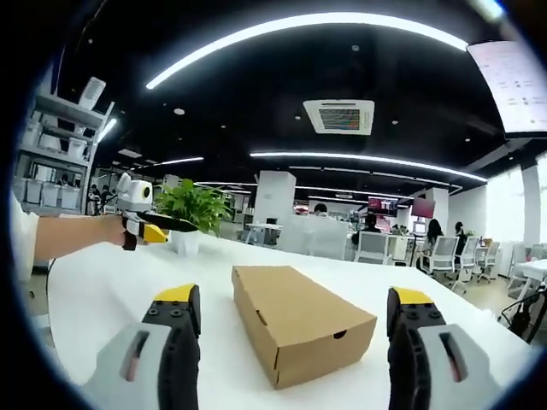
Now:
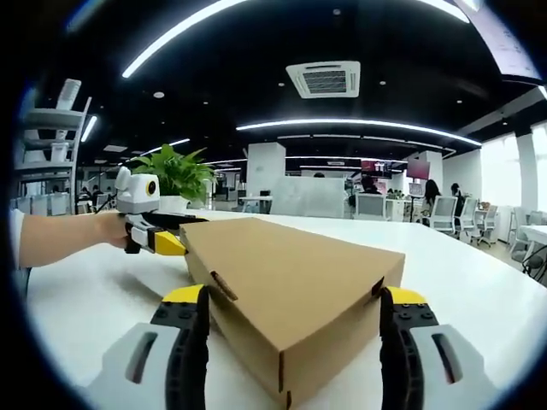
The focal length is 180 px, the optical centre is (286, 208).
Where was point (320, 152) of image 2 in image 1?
[330, 185]
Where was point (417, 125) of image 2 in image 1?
[425, 163]
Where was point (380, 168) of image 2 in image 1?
[386, 206]
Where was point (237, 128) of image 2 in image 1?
[251, 154]
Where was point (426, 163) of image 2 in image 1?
[432, 202]
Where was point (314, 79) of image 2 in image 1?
[330, 116]
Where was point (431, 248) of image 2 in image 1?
hidden
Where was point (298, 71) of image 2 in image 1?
[315, 106]
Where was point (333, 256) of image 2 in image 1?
[320, 315]
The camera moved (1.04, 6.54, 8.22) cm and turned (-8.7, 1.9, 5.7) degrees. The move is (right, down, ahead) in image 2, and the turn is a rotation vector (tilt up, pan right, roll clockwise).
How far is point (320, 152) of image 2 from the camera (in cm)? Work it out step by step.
Match in image 1: (330, 185)
Lens distortion: small
Without the rotation = (330, 185) rotated by (8.7, -1.9, -5.7) degrees = (321, 153)
Disparity in x = 321 - 320 = 1 px, too small to triangulate
Depth ≈ 534.1 cm
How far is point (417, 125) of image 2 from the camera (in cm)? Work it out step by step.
Match in image 1: (425, 163)
Lens distortion: too large to triangulate
Depth ≈ 305.0 cm
